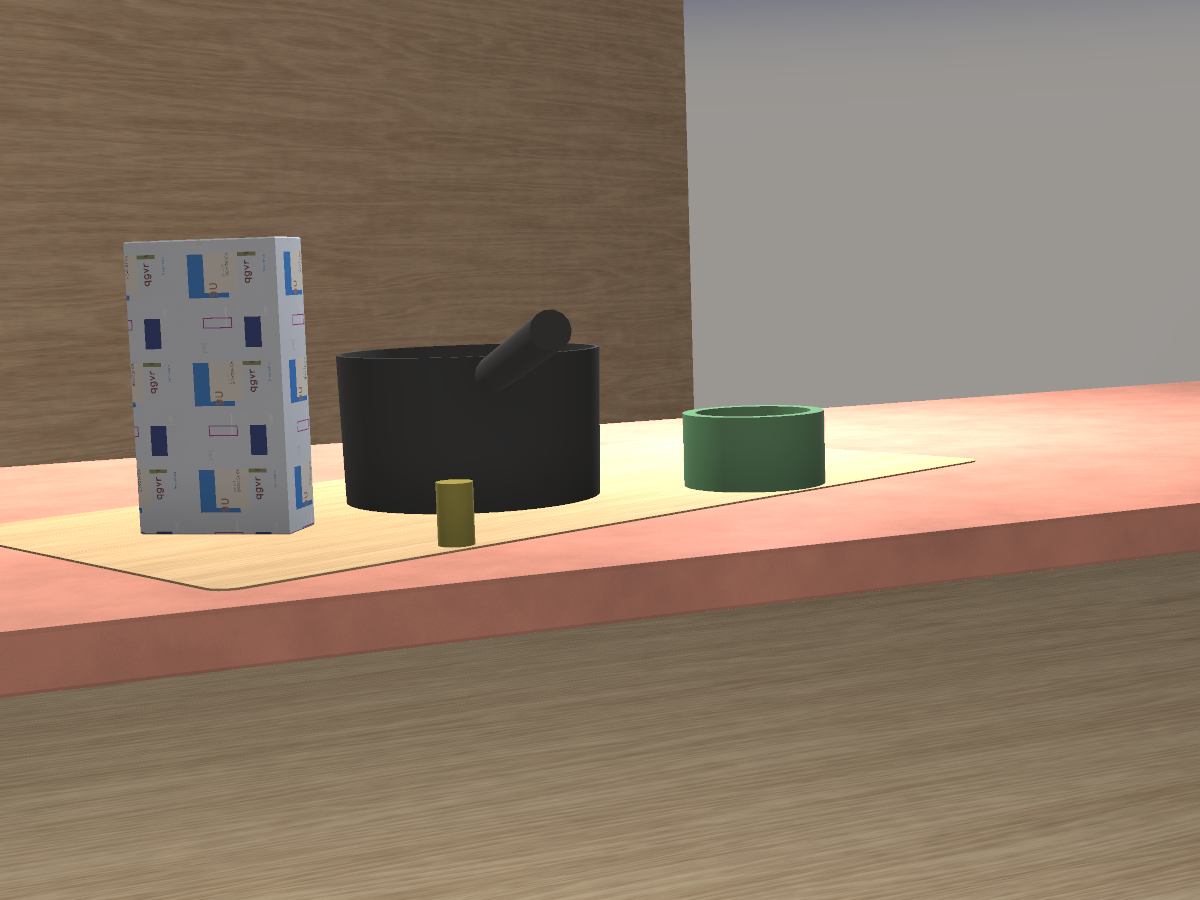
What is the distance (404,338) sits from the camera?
17.544 feet

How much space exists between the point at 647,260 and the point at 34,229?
8.139 feet

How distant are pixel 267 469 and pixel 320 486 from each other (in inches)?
8.86

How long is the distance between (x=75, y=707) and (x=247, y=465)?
2923 millimetres

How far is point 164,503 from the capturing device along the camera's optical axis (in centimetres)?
102.3

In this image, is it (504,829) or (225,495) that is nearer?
(225,495)

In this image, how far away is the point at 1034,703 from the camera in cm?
351.6

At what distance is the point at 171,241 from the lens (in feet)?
3.29

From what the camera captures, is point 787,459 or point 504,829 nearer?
point 787,459

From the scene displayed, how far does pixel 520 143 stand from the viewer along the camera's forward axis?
572.0 centimetres

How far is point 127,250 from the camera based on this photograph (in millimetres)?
1010

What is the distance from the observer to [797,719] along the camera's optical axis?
3.45 meters

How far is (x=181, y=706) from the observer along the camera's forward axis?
3.71 meters

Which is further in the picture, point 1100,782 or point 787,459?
point 1100,782

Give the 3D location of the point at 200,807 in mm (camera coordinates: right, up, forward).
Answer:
(-679, -607, 3005)

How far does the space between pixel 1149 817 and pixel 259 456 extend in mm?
2156

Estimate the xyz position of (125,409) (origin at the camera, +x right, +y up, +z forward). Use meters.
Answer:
(-1.227, 0.105, 4.572)
